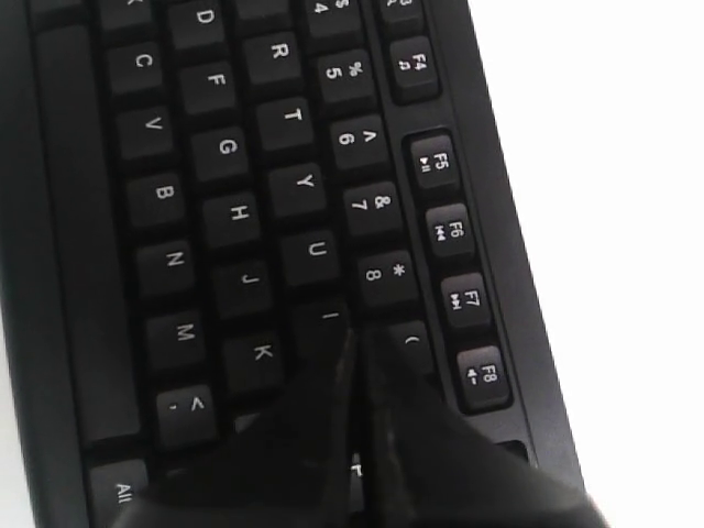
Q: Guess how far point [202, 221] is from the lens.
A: I'd say 14.6 cm.
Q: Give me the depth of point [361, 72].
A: 15.0 cm from the camera.
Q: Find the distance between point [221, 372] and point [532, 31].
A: Around 13.4 cm, point to point.
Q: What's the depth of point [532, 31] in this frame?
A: Somewhere near 16.5 cm.
